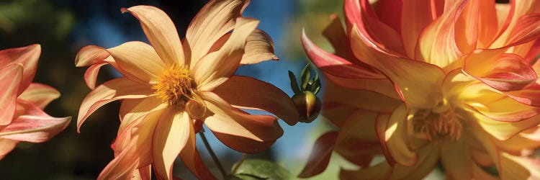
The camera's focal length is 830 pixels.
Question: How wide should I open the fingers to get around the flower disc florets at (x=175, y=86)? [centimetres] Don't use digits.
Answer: Two centimetres.

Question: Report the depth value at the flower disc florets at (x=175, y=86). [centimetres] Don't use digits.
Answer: Thirty-nine centimetres.

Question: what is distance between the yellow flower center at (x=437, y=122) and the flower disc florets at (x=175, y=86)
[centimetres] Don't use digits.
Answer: Thirteen centimetres.

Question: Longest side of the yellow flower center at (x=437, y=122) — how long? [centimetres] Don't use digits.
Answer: Three centimetres.

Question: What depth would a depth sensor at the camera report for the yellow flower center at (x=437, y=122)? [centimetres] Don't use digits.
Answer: Forty-two centimetres.

